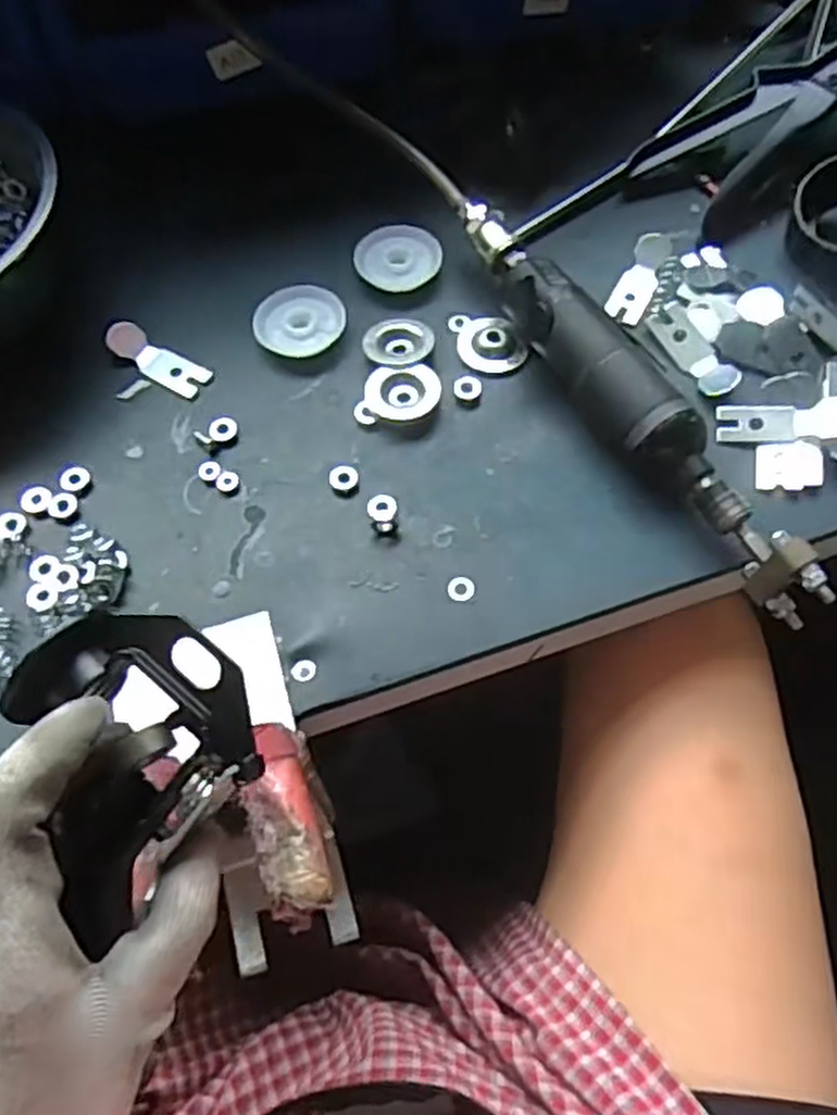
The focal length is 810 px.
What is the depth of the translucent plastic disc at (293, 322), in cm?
45.3
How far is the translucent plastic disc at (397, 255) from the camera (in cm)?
47.3
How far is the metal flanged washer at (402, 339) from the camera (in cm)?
44.3
